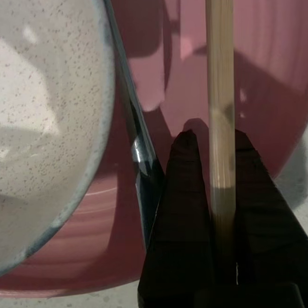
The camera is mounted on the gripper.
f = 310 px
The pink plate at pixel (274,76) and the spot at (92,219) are 97 millimeters apart.
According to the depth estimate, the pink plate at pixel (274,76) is 122 millimeters from the camera.
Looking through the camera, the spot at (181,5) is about 119 millimeters away.
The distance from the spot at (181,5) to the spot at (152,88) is 34 millimeters.
